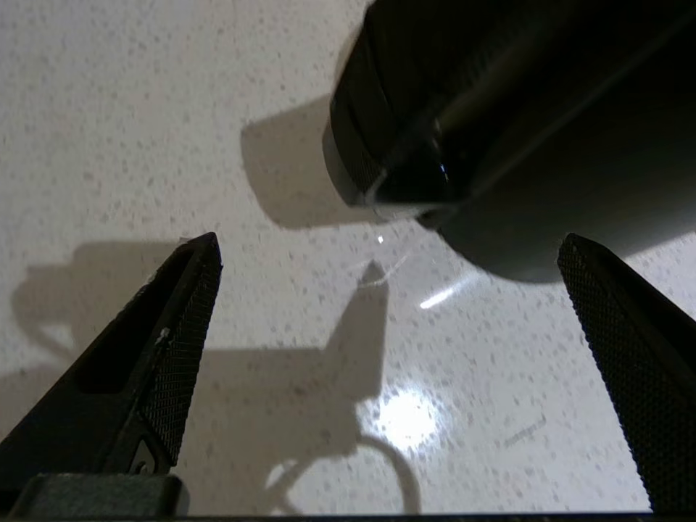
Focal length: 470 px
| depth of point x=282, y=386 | 223 millimetres. |
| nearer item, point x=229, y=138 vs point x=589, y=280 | Point x=589, y=280. |
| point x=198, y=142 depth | 247 millimetres. |
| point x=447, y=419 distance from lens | 228 millimetres. |
